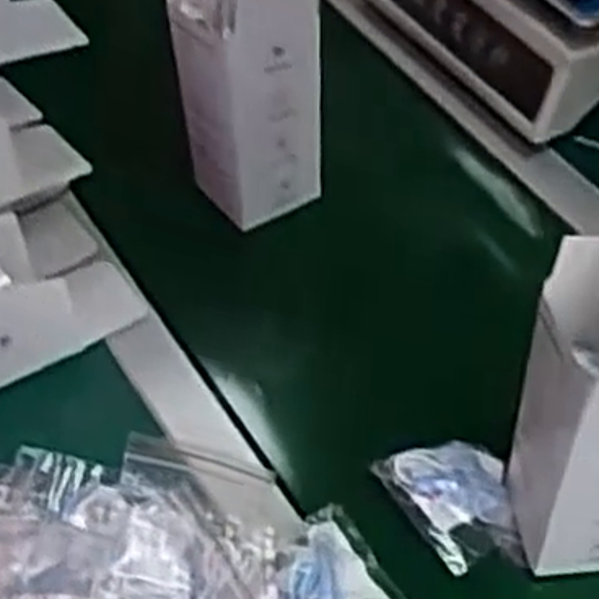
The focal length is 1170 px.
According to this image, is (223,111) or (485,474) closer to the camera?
(485,474)

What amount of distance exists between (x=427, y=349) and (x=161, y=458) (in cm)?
32.3

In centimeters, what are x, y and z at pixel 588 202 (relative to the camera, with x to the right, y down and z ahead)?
(22.2, -7.4, 89.8)

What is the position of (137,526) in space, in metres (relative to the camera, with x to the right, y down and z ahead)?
(-0.091, 0.127, 0.655)

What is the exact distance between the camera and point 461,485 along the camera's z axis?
0.697 meters

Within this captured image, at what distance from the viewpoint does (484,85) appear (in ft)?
3.131

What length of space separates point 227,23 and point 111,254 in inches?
7.39

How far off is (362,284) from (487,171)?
147mm

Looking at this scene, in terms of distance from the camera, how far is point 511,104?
36.44 inches

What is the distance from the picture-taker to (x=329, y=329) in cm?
95.7

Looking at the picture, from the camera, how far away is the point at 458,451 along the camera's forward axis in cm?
71.1

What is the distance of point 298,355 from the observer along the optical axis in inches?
37.95

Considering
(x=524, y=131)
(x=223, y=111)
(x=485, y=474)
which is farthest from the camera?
(x=524, y=131)

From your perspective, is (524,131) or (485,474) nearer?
(485,474)

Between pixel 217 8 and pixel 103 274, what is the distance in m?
0.198

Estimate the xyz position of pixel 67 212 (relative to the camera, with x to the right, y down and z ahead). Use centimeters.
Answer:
(-17.3, -6.4, 90.1)

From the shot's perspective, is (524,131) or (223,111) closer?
(223,111)

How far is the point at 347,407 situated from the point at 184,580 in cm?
34.1

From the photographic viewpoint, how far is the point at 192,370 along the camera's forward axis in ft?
2.624

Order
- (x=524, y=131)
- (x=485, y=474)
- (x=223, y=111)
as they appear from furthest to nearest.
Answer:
(x=524, y=131)
(x=223, y=111)
(x=485, y=474)

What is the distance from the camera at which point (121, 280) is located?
0.842m

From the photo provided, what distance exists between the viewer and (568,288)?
623mm

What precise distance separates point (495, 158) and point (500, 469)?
1.071 feet
